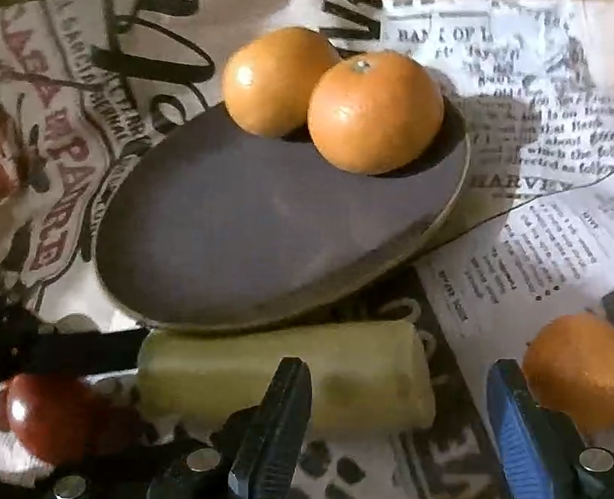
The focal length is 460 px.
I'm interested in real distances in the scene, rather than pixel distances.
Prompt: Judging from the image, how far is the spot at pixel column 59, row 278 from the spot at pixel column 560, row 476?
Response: About 0.299 m

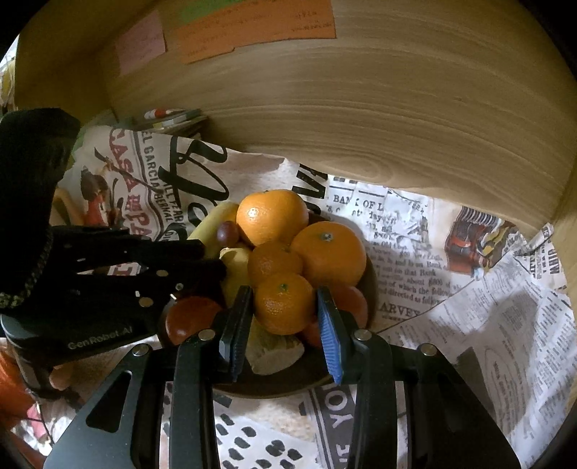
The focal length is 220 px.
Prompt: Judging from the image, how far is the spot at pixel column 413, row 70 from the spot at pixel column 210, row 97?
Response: About 0.251 m

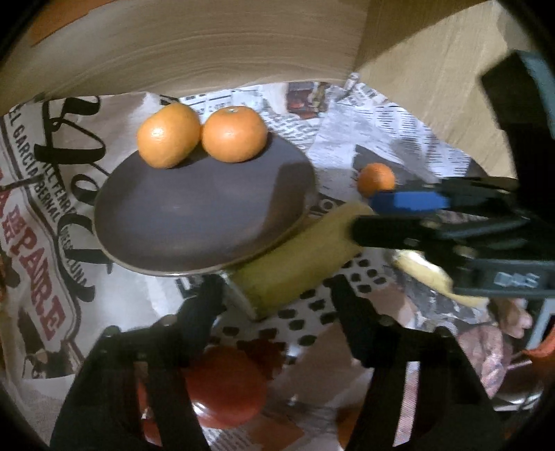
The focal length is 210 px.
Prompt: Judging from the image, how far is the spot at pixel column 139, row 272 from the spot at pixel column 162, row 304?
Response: About 0.034 m

